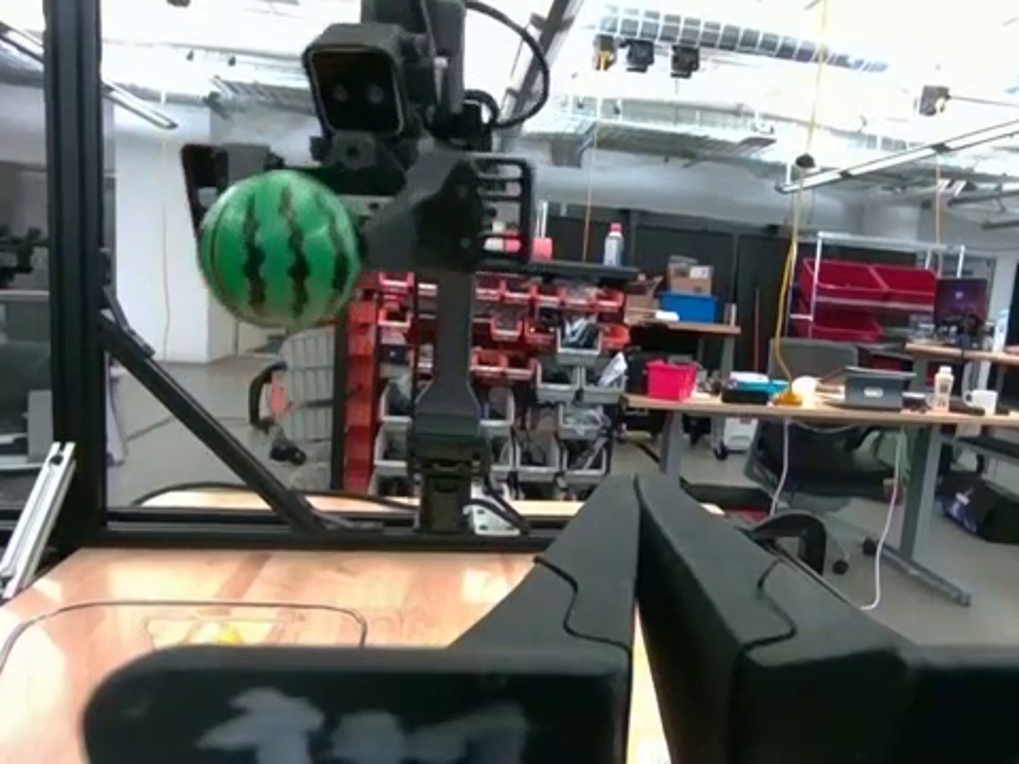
The estimated width of the ball is 0.06 m.
